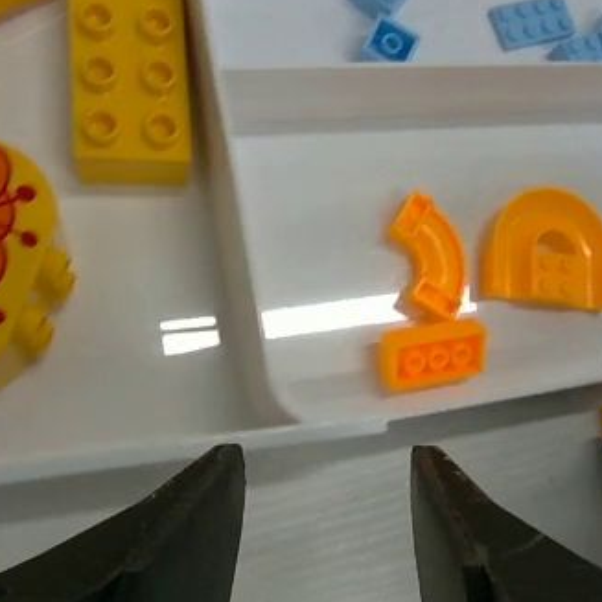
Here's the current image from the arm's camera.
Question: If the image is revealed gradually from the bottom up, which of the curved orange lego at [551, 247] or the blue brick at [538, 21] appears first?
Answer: the curved orange lego

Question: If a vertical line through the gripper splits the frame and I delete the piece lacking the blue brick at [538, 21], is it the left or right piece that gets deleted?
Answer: left

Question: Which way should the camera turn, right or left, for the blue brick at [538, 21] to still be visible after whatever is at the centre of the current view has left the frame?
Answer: right

